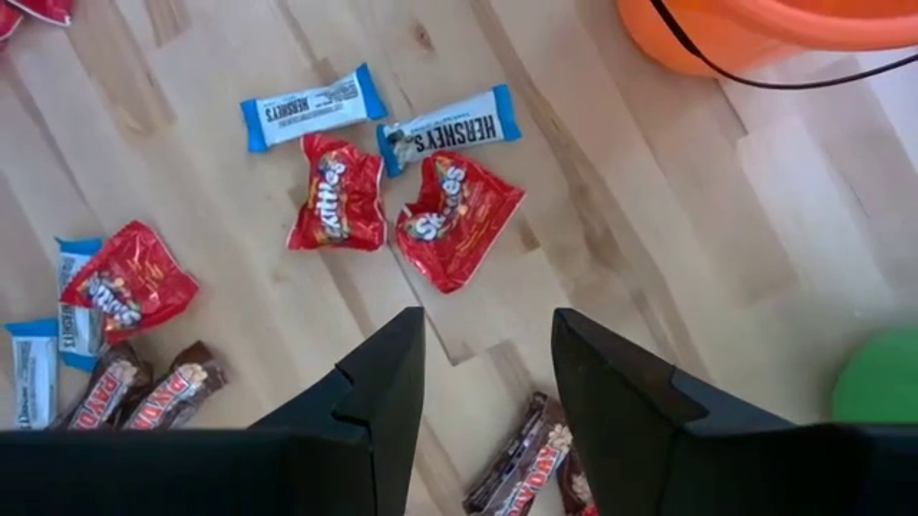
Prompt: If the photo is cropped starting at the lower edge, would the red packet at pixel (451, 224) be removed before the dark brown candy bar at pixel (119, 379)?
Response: no

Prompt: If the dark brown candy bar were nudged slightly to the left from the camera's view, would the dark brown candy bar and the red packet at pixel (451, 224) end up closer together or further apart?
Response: further apart

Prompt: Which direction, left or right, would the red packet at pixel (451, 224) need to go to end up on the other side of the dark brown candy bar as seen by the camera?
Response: left

